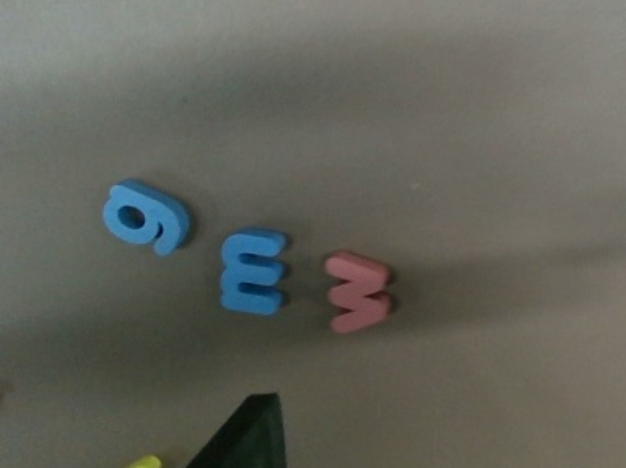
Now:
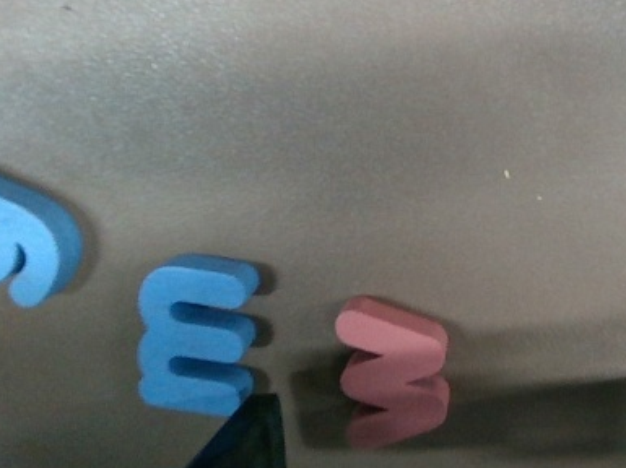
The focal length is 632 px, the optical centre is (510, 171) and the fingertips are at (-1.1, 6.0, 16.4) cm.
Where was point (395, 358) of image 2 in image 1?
[357, 283]
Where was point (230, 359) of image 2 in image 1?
[270, 284]
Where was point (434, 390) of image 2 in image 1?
[380, 300]
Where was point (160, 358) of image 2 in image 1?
[232, 283]
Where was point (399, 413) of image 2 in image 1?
[361, 312]
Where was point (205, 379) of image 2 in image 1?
[257, 295]
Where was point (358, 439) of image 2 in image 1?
[339, 327]
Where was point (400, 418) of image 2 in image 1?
[362, 315]
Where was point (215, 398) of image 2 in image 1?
[262, 305]
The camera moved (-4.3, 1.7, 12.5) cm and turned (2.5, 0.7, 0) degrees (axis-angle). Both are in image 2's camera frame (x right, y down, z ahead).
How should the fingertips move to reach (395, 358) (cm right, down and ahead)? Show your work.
Match in image 1: (357, 283)
Lens distortion: small
With the camera's turn undone = (357, 283) rotated by (-2.5, -0.7, 0) degrees = (347, 312)
Parallax in x = 347 - 395 = -48 px
Pixels from centre = 347 - 510 = -163 px
Depth = (focal length * move right - pixels from centre * move ahead) / parallax = (632 * (-4.3) - (-163) * 12.5) / (-48) = (-2717.6 - (-2037.5)) / (-48) = -680.1 / (-48) = 14.2 cm
Right of the camera = (x - centre x) * depth / focal length = (395 - 510) * 14.2 / 632 = -2.6 cm
Down from the camera = (y - centre y) * depth / focal length = (358 - 171) * 14.2 / 632 = 4.2 cm
Offset = (right, down, depth) - fingertips = (-2.6, 4.2, 14.2) - (-1.1, 6.0, 16.4) = (-1.5, -1.8, -2.2) cm
Is that point where the fingertips would close? no
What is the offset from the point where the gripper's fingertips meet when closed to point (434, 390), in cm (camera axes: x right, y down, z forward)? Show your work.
Match in image 1: (380, 300)
Lens distortion: small
With the camera's turn undone = (380, 300) rotated by (-2.5, -0.7, 0) degrees = (371, 329)
Parallax in x = 371 - 434 = -63 px
Pixels from centre = 371 - 510 = -139 px
Depth = (focal length * move right - pixels from centre * move ahead) / parallax = (632 * (-4.3) - (-139) * 12.5) / (-63) = (-2717.6 - (-1737.5)) / (-63) = -980.1 / (-63) = 15.6 cm
Right of the camera = (x - centre x) * depth / focal length = (434 - 510) * 15.6 / 632 = -1.9 cm
Down from the camera = (y - centre y) * depth / focal length = (390 - 171) * 15.6 / 632 = 5.4 cm
Offset = (right, down, depth) - fingertips = (-1.9, 5.4, 15.6) - (-1.1, 6.0, 16.4) = (-0.8, -0.6, -0.8) cm
Is that point where the fingertips would close? yes
